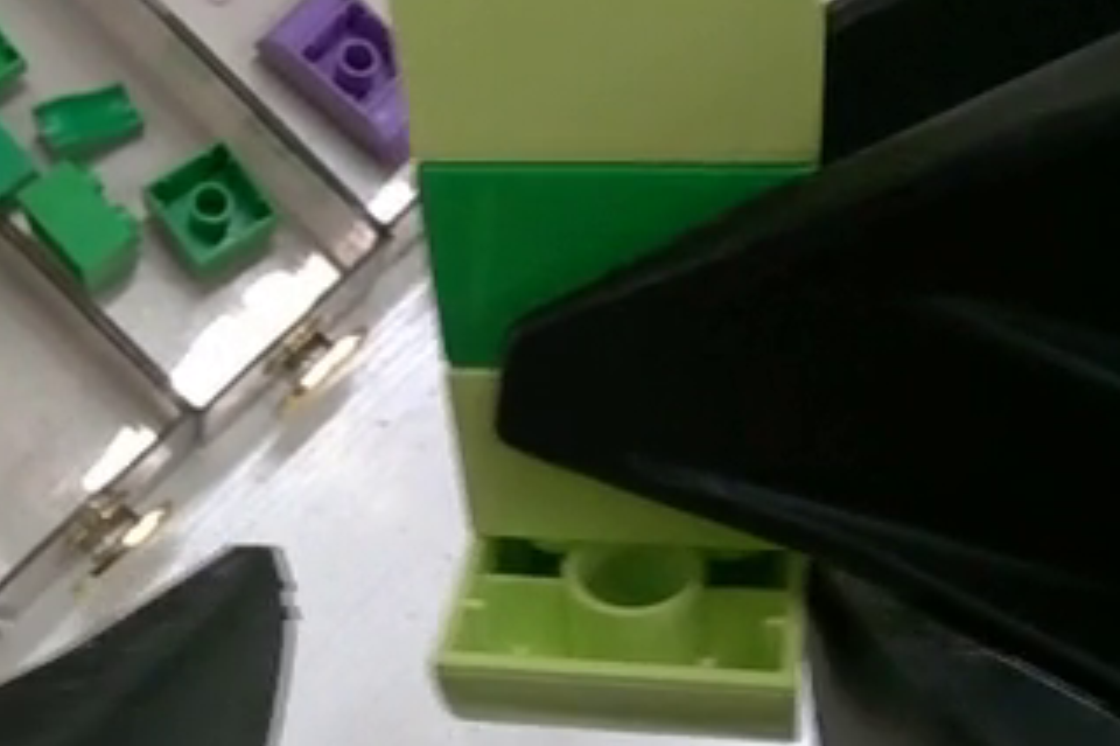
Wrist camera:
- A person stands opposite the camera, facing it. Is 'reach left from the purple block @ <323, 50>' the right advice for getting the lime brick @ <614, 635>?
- yes
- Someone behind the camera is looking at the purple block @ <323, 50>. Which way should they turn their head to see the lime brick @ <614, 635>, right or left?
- right
